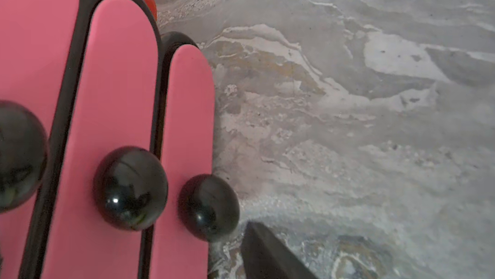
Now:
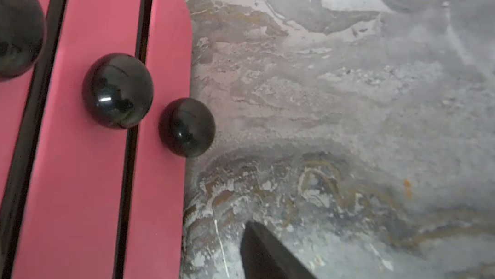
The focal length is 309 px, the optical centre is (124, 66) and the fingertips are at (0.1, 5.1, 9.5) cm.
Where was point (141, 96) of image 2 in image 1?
[154, 194]
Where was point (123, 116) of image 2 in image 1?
[135, 221]
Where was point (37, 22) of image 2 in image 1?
[39, 146]
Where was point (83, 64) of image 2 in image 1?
[94, 159]
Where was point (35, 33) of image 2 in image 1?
[37, 157]
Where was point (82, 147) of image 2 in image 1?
[93, 243]
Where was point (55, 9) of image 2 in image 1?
[62, 111]
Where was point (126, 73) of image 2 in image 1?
[137, 172]
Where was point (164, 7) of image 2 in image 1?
[184, 70]
